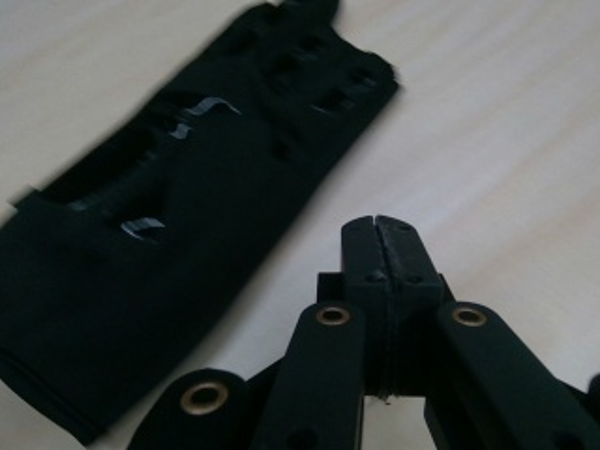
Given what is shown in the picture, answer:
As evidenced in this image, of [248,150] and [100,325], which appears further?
[248,150]

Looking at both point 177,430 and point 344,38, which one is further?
point 344,38

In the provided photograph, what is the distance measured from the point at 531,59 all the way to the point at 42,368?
23.7 centimetres

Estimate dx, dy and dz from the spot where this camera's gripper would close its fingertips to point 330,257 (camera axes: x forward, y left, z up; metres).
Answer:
(0.041, 0.009, -0.005)

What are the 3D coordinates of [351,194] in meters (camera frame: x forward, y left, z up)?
(0.165, -0.021, 0.013)

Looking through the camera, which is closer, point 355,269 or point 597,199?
point 355,269

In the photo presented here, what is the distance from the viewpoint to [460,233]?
15.1 cm

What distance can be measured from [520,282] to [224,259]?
4.18 inches

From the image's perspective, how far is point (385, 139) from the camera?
17.7 centimetres

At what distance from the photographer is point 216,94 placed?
0.183 m

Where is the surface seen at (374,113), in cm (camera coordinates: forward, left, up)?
(17.6, -3.3, 4.9)

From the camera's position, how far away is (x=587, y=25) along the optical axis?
19.9cm

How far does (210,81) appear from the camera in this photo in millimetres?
188

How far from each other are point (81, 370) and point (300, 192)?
9.2 cm

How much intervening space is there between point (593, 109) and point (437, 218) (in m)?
0.096

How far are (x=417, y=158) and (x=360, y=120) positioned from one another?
0.029 meters

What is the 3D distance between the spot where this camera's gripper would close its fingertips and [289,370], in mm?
59

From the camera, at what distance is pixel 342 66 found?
18.3 centimetres

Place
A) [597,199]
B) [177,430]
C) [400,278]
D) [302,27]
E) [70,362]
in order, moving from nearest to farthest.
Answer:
[177,430] < [400,278] < [70,362] < [597,199] < [302,27]

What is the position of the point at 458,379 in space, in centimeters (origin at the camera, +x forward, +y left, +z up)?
(6.0, -2.4, -2.4)

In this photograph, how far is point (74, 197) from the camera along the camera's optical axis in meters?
0.164

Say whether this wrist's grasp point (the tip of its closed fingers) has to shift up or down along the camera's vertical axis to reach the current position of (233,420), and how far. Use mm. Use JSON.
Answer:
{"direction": "down", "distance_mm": 18}

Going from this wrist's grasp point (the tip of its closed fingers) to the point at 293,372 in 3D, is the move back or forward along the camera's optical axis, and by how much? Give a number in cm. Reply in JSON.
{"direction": "back", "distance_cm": 5.4}

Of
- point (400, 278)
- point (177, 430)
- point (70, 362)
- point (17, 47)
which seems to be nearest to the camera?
point (177, 430)

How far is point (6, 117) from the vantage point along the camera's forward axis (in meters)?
0.207

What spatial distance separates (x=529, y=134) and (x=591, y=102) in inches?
1.49

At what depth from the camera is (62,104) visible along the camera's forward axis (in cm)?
20.8
